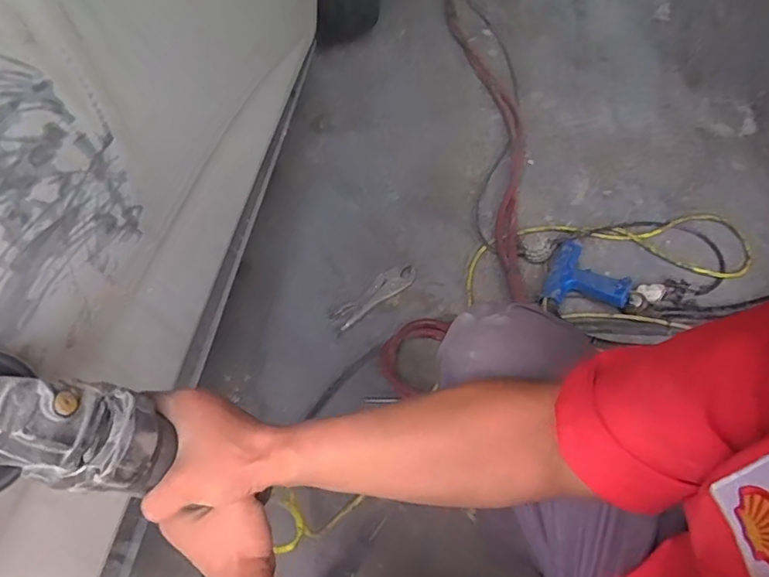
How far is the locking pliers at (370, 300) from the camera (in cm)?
106.2
